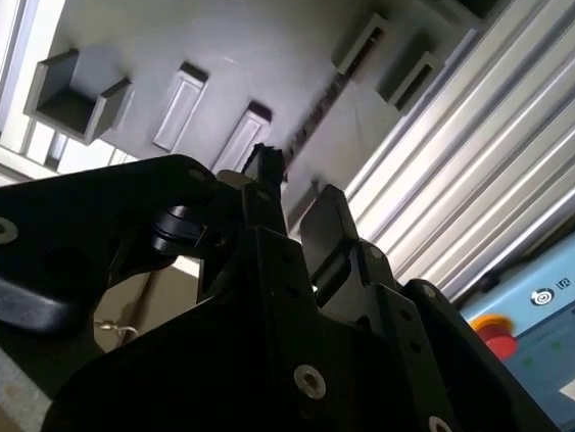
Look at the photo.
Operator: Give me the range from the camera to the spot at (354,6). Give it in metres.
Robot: around 0.229 metres
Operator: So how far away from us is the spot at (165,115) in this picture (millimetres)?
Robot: around 253 millimetres
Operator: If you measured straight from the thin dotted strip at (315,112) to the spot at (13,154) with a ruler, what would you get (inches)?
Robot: around 8.4 inches
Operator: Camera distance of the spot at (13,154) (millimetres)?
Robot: around 280 millimetres
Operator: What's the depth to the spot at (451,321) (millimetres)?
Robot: around 103 millimetres
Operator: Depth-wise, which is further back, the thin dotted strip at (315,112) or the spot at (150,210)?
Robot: the thin dotted strip at (315,112)
